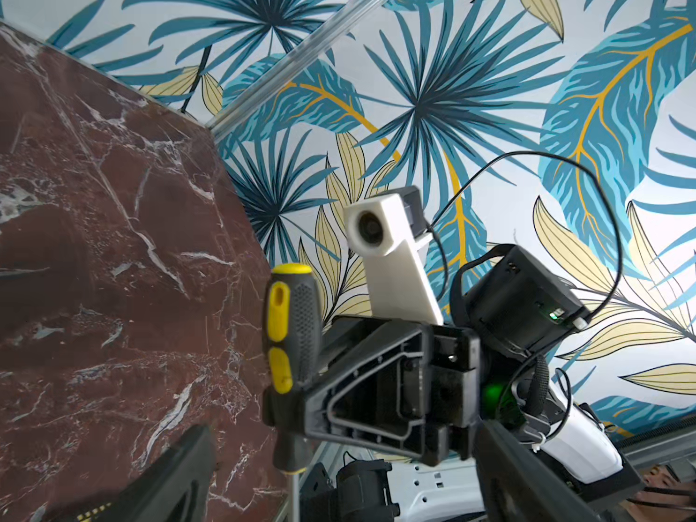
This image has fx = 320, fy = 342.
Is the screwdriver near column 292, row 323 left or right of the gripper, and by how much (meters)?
0.021 m left

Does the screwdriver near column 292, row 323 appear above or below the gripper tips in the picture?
Above

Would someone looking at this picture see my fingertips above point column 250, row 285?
No

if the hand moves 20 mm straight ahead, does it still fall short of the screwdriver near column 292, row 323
Yes

